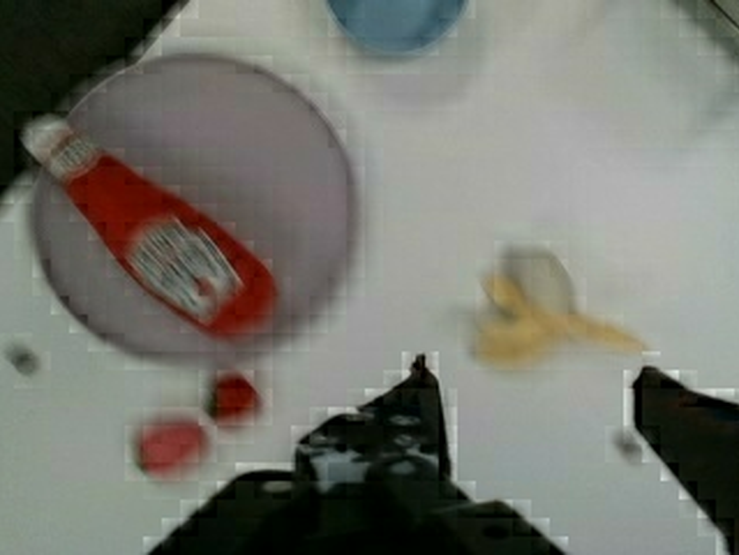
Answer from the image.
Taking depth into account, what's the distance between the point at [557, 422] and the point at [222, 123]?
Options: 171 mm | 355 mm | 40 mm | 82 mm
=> 355 mm
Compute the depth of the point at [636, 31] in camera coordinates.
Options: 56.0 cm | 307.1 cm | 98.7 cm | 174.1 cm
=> 56.0 cm
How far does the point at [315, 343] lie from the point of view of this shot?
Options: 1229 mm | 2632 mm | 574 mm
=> 574 mm
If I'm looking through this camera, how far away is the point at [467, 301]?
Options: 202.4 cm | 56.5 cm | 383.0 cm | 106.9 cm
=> 56.5 cm
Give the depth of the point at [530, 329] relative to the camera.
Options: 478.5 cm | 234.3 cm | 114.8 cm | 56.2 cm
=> 56.2 cm
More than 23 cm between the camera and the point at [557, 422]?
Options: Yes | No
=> Yes
